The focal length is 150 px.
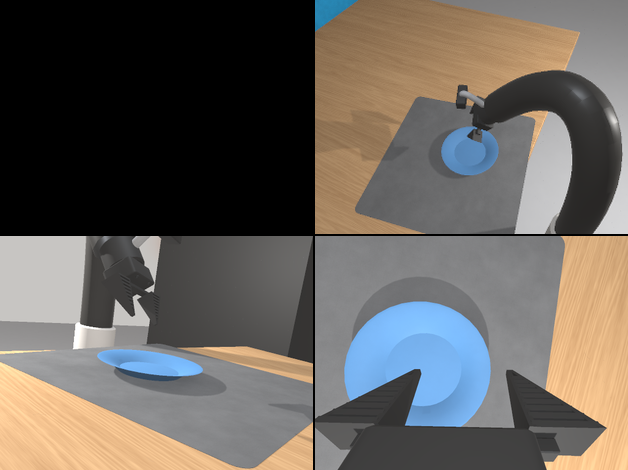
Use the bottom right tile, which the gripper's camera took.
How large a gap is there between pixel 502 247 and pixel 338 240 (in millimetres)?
202

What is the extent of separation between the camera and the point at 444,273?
0.188 m

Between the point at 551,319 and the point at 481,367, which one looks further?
the point at 551,319

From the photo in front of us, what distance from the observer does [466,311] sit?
0.191 m

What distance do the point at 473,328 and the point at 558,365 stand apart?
0.137m

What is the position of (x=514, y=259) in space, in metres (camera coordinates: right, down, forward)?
(0.061, -0.134, 0.206)

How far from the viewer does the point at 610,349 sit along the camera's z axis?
0.744 feet

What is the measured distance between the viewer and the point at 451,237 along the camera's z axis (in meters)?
0.192

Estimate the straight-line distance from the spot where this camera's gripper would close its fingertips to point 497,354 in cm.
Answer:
9.7

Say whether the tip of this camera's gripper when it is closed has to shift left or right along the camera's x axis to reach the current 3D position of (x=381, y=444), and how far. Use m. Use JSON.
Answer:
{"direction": "left", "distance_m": 0.022}

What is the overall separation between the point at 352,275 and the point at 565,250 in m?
0.296

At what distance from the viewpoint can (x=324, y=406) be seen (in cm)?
15.9

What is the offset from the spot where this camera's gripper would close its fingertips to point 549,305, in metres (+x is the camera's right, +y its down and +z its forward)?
(0.120, -0.084, 0.104)

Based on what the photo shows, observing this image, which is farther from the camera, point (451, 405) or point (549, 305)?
point (549, 305)

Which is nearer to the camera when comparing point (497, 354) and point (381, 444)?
point (381, 444)

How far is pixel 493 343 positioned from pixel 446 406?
10.0 centimetres

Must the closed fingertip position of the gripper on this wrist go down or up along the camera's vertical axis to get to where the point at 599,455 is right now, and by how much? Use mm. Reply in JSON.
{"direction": "down", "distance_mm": 139}

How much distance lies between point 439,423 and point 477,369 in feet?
0.250

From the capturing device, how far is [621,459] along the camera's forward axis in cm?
22.1

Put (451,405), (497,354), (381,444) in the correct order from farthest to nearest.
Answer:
(497,354)
(451,405)
(381,444)

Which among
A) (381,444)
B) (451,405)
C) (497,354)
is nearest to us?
(381,444)

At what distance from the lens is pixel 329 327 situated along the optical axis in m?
0.164

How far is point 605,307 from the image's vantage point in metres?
0.229

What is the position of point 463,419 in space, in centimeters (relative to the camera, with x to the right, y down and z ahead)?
(-0.9, 7.7, 16.8)

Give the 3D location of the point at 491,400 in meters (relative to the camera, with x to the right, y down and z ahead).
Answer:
(0.027, 0.062, 0.191)

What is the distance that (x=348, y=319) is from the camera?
16.7 cm

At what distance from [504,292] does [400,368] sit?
0.552 feet
